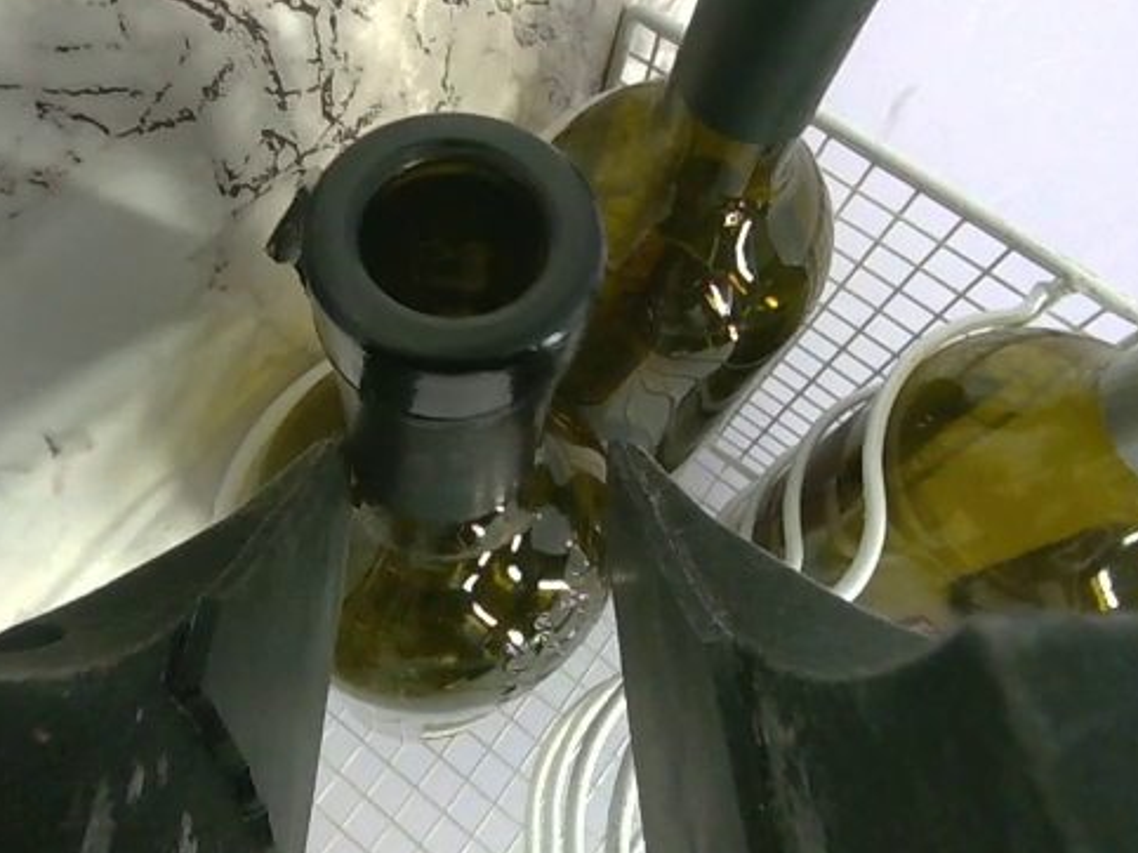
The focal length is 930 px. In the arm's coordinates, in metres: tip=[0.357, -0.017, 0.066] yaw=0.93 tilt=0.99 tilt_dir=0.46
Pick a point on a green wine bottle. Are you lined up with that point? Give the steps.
Green wine bottle: at (1066, 472)
Going straight down, the gripper lands at: (242, 284)
Gap right in the picture ~ 0.066 m
Gap up in the picture ~ -0.028 m
Picture right, in the arm's axes = (cos(yaw), sin(yaw)) = (cos(0.93), sin(0.93)) = (0.598, 0.802)
Picture up, in the arm's axes = (-sin(yaw), cos(yaw)) = (-0.802, 0.598)
Move = gap right * picture right + gap up * picture up = 0.066 * (0.598, 0.802) + (-0.028) * (-0.802, 0.598) = (0.062, 0.036) m
New position = tip + move = (0.357, -0.017) + (0.062, 0.036) = (0.419, 0.019) m
Length of the move = sqrt(0.062**2 + 0.036**2) = 0.072 m
Lined up (within 0.02 m)? 0.072 >= 0.02, so no
